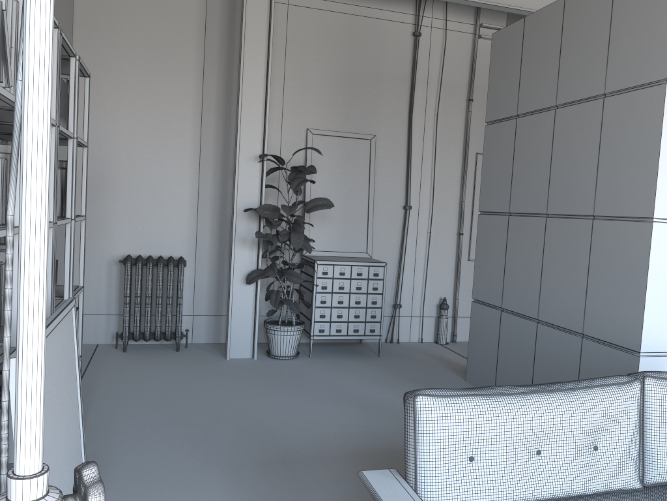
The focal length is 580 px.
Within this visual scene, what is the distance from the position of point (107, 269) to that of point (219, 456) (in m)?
3.18

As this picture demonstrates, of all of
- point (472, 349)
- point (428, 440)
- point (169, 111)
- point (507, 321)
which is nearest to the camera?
point (428, 440)

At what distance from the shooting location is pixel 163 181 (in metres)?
6.13

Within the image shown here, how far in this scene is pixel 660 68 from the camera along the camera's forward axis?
3.45 m

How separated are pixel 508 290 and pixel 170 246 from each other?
11.5 ft

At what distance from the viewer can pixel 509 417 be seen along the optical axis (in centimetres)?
213

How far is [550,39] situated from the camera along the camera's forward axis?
4476mm

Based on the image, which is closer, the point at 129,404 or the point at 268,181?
the point at 129,404

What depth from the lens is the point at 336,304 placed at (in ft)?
19.9

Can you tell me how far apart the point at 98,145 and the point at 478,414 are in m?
5.10

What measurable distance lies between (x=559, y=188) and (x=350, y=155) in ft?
9.29

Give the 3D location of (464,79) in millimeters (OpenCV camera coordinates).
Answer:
(1579, -2059, 6983)

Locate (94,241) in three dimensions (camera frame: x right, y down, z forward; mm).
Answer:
(-2476, -91, 5992)

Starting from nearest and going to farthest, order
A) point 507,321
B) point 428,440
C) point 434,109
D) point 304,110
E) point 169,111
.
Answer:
1. point 428,440
2. point 507,321
3. point 169,111
4. point 304,110
5. point 434,109

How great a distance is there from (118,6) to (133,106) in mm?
996

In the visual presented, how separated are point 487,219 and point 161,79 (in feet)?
11.9

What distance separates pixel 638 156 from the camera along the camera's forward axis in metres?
3.59

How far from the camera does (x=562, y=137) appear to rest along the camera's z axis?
14.1 ft

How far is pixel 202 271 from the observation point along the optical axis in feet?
20.7

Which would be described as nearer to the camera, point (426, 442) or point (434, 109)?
point (426, 442)

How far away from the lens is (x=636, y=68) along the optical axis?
3628 millimetres

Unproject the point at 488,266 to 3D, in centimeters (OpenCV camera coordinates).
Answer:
(140, 14, 520)
